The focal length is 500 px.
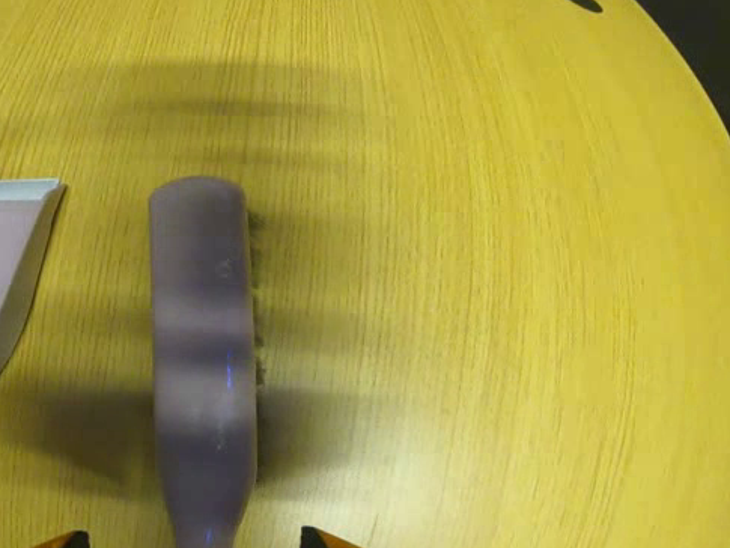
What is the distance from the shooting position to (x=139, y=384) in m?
0.179

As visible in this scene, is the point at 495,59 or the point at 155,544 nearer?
the point at 155,544

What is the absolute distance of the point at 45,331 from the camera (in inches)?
6.81

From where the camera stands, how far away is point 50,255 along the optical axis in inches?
7.15

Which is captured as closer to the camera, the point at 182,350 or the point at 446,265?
the point at 182,350

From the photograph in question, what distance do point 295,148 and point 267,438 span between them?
15.1cm

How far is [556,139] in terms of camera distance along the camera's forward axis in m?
0.269

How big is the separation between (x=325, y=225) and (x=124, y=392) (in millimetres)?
122

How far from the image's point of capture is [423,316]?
0.218m

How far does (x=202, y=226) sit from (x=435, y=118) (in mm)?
149

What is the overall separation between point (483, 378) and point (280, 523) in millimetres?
118

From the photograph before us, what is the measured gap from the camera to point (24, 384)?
0.540 feet

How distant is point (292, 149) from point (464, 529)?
0.218 metres

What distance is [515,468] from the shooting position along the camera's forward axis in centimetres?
21.4

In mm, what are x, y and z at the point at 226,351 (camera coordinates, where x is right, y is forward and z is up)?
(-47, 157, -30)

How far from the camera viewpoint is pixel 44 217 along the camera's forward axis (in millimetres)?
175

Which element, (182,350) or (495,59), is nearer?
(182,350)

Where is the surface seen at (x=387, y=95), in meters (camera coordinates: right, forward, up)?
(0.020, 0.244, 0.107)

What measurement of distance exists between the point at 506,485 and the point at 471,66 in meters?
0.256

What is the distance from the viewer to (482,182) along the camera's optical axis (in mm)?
245

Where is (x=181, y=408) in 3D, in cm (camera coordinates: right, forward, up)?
(-6.0, 14.7, -5.1)
